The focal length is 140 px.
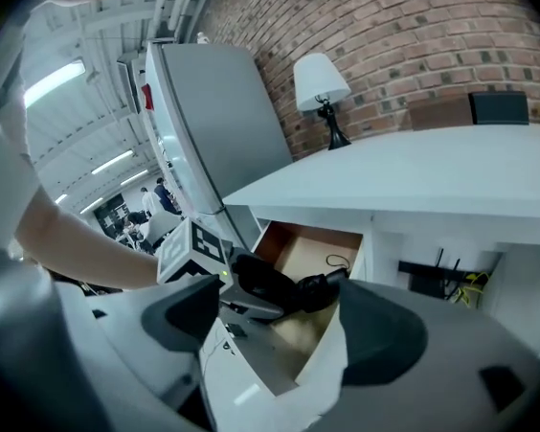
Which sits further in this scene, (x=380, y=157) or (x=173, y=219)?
(x=173, y=219)

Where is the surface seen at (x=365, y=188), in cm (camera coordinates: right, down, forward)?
(8.6, -2.4, 11.5)

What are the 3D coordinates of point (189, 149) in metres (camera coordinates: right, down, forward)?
(-0.292, -0.231, 0.455)

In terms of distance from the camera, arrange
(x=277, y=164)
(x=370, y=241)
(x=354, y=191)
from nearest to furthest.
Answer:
(x=354, y=191) < (x=370, y=241) < (x=277, y=164)

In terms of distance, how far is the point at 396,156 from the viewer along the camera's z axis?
6.53 inches

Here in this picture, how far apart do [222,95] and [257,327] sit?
0.813 metres

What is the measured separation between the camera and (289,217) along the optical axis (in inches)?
11.68

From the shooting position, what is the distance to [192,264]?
143 mm

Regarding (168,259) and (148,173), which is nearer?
(168,259)

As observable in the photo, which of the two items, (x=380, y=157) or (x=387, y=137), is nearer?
(x=380, y=157)

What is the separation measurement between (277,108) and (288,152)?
0.900 ft

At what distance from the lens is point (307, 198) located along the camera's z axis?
0.487ft

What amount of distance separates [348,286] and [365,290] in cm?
1.1

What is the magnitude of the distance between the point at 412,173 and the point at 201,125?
24.39 inches

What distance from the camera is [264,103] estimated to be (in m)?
0.623

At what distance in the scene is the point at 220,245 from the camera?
0.204m

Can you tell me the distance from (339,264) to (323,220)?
166 millimetres

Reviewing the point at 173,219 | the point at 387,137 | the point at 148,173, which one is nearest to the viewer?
the point at 387,137

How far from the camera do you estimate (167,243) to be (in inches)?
7.04

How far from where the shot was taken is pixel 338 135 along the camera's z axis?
1.484 ft

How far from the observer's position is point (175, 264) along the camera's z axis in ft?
0.455

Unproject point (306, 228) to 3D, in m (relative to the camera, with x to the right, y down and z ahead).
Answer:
(0.102, 0.035, 0.397)

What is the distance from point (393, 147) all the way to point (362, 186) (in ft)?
0.748
